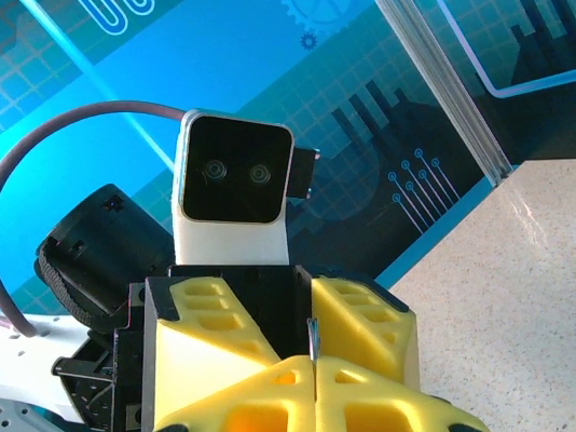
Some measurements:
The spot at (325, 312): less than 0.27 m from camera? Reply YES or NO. YES
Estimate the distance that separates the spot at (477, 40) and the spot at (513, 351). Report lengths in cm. 51.6 cm
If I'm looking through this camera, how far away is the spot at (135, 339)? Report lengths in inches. 6.3 in
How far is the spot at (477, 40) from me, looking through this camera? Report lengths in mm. 702 mm
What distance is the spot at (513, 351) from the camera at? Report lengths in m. 0.466 m
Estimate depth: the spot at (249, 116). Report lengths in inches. 29.5 in
